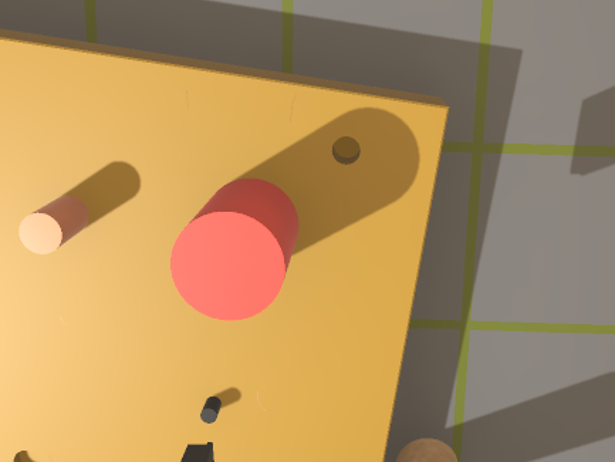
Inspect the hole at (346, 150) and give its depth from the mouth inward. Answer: ~10mm
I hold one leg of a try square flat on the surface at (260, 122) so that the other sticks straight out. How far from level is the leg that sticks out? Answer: ~90 degrees
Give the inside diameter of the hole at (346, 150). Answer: ~7mm
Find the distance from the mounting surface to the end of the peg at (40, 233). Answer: ~18mm
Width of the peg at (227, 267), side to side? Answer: ~25mm
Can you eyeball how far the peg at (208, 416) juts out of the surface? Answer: ~7mm
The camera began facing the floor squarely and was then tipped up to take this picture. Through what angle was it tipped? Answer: ~16 degrees
